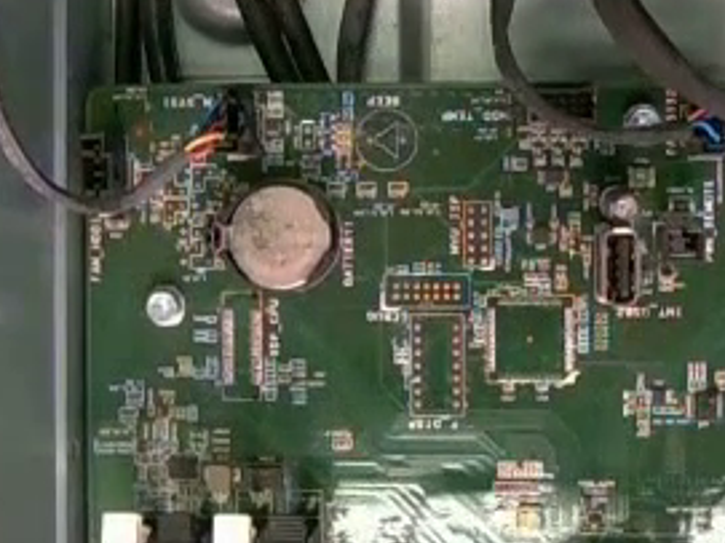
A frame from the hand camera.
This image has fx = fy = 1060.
* **camera-to-point at [210, 284] distance:** 8.5 inches
* **measured depth of the point at [707, 97]:** 6.5 inches
* **the point at [22, 252] to the point at [70, 373] dist:** 1.2 inches
* **depth at the point at [252, 255]:** 8.2 inches
